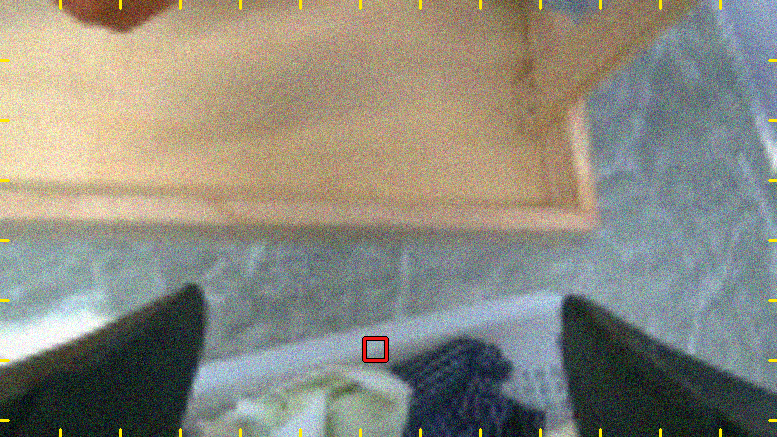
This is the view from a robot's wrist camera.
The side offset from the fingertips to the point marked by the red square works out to 1.1 centimetres left.
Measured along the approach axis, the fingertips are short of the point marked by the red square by 8.5 centimetres.
